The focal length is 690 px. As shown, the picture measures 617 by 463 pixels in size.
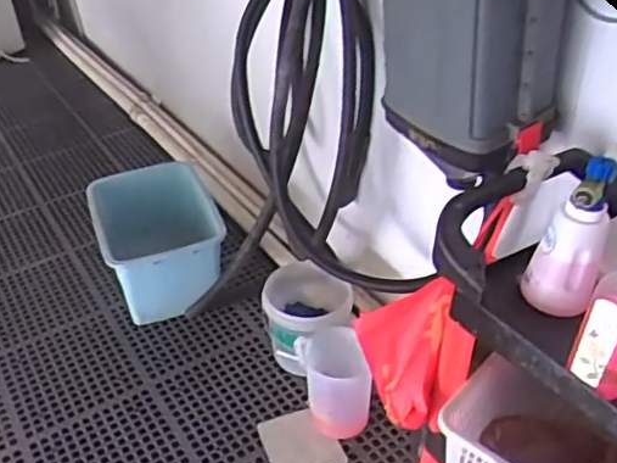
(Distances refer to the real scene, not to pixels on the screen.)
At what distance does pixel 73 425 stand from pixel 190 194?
93.2 cm

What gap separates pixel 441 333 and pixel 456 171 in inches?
14.47

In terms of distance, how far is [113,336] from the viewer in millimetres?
2502

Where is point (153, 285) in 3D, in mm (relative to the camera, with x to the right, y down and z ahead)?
(-536, 188, 2341)

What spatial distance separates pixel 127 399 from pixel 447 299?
4.365 feet

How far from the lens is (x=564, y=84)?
134.0 cm

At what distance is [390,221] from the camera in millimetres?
2188

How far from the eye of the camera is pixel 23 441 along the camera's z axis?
82.54 inches

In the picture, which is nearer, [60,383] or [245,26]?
[245,26]

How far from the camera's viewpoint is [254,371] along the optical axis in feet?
7.449

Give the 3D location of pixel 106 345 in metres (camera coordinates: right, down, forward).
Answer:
(-0.744, 0.420, 2.475)

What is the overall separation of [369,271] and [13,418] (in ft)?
4.169

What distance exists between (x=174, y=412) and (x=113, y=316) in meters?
0.607

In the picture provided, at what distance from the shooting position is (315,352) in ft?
6.515

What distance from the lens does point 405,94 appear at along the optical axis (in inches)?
55.89

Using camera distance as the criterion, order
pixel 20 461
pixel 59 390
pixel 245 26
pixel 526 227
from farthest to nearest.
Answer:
pixel 59 390 > pixel 20 461 > pixel 245 26 > pixel 526 227

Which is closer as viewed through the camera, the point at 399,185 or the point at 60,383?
the point at 399,185

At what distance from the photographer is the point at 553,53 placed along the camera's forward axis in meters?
1.251

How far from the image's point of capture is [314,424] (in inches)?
81.18

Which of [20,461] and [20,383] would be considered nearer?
[20,461]

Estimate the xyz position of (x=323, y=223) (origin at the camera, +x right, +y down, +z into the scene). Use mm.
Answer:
(43, -24, 2077)

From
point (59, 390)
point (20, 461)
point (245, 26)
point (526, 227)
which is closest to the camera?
point (526, 227)

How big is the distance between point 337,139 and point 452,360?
0.972 metres
